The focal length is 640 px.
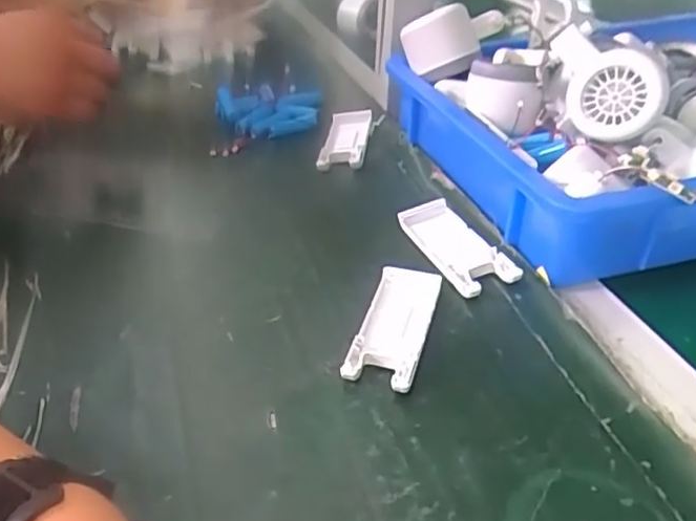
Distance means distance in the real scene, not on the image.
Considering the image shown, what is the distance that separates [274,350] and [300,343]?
0.057 ft

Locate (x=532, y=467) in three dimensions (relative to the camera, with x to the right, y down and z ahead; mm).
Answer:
(91, 104, 338)

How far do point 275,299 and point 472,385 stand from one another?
141mm

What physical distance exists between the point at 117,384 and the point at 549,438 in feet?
0.803

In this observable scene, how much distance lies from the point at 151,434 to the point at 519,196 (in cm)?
28.2

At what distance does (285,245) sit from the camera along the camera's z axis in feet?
1.619

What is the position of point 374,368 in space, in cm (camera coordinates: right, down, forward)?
(1.5, 6.4, 38.6)

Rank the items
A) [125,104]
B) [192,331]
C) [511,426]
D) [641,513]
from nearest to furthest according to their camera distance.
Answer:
[641,513], [511,426], [192,331], [125,104]

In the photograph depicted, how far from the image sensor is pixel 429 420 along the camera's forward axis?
358mm

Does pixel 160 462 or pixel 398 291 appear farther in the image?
pixel 398 291

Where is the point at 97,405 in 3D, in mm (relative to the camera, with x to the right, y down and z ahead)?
(-146, 85, 355)

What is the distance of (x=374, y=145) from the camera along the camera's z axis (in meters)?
0.619

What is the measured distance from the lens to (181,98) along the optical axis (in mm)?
784

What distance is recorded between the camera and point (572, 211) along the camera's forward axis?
15.90 inches

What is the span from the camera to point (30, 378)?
0.364 meters

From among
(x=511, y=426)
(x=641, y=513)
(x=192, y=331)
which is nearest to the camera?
(x=641, y=513)

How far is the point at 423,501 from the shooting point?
31.8 cm

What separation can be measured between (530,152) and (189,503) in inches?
13.33

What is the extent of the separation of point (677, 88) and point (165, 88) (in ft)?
1.815

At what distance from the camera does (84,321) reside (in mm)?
415

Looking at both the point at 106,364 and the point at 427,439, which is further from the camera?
the point at 106,364

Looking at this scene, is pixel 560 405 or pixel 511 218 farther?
pixel 511 218

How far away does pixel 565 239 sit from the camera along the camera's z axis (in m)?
0.426
